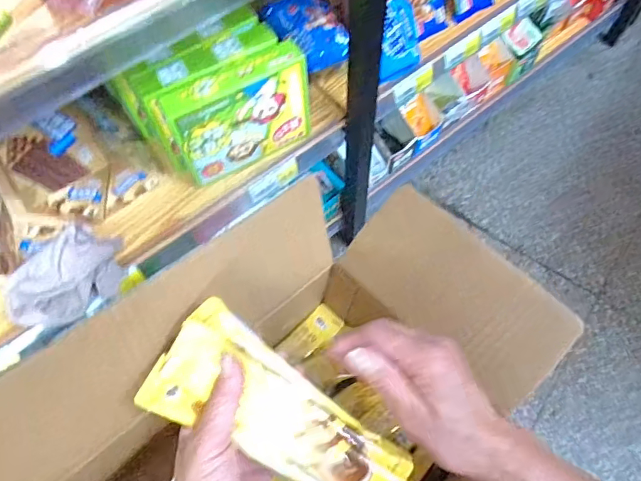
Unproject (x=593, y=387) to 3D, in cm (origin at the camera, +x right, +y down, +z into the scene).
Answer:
(51.1, 27.5, 90.1)

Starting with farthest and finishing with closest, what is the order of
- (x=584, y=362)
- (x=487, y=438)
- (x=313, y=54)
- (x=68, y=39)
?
(x=584, y=362), (x=313, y=54), (x=68, y=39), (x=487, y=438)

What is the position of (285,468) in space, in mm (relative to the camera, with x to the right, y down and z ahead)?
(-23, 149, 315)

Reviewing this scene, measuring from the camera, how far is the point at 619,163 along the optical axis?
1100mm

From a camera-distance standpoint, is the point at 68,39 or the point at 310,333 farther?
the point at 310,333

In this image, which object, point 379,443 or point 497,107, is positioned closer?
point 379,443

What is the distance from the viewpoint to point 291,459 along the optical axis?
31.6cm

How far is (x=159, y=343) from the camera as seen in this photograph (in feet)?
1.127

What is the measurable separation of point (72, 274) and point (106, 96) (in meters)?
0.281

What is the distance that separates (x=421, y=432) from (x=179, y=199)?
0.458 metres

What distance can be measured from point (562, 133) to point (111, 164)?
3.326 feet

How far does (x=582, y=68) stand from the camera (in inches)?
47.69

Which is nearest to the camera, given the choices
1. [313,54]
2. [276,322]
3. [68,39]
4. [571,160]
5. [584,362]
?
[68,39]

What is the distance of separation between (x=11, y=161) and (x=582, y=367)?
98.6cm

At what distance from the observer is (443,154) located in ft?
3.638

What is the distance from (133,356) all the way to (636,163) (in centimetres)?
118.0

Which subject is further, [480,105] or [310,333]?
[480,105]

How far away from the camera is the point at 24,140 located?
580 mm

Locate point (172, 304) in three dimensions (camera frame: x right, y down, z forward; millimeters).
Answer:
(-105, 45, 339)

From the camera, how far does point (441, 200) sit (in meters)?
1.075

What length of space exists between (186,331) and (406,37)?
548 millimetres

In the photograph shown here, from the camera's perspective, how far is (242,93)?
0.549 metres

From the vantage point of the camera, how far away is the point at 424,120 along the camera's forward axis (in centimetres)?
96.4
